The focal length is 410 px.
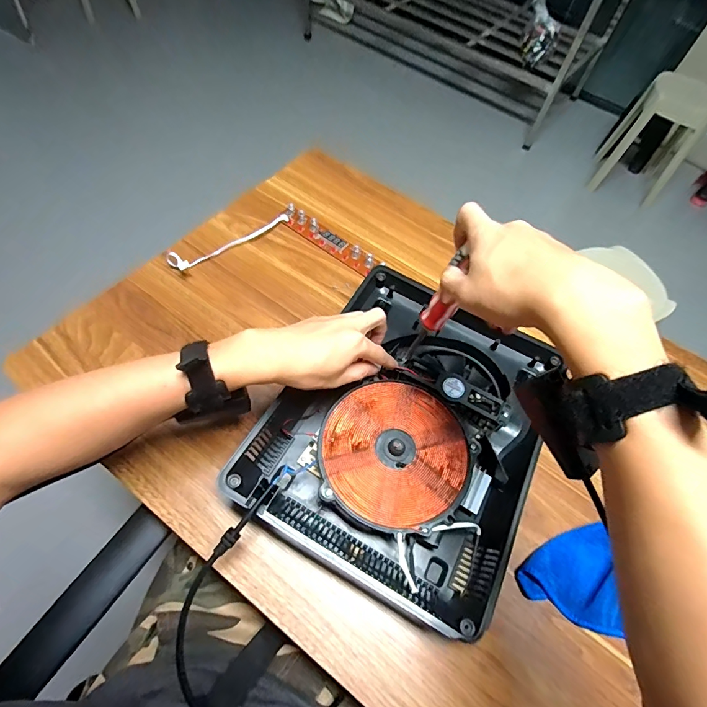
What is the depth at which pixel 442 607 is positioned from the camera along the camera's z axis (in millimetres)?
381

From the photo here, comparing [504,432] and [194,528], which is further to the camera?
[504,432]

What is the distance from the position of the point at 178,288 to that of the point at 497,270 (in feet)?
1.491

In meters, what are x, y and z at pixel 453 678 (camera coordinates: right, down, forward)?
(0.091, 0.296, 0.375)

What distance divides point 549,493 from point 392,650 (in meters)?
0.236

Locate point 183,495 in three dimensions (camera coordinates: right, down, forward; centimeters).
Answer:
(-18.1, 15.2, 43.9)

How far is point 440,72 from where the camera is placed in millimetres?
2257

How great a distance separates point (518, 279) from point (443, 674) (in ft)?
1.182

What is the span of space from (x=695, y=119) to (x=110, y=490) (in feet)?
7.894

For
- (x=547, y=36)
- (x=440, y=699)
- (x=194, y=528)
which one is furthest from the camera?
(x=547, y=36)

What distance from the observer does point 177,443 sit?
0.465 meters

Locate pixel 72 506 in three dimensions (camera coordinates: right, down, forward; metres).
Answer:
(-0.381, 0.208, 0.558)

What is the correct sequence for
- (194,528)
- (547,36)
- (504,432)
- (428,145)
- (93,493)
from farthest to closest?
(428,145)
(547,36)
(93,493)
(504,432)
(194,528)

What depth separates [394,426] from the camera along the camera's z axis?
0.440m

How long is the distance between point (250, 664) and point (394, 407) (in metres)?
0.331

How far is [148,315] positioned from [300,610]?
0.405 m

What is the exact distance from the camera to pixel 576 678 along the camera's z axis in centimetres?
38.4

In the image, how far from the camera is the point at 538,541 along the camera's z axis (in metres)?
0.443

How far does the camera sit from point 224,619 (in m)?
0.503

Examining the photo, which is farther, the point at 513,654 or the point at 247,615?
the point at 247,615

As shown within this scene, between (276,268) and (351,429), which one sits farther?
(276,268)

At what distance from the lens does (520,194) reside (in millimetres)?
2120

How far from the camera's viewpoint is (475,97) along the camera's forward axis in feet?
7.239
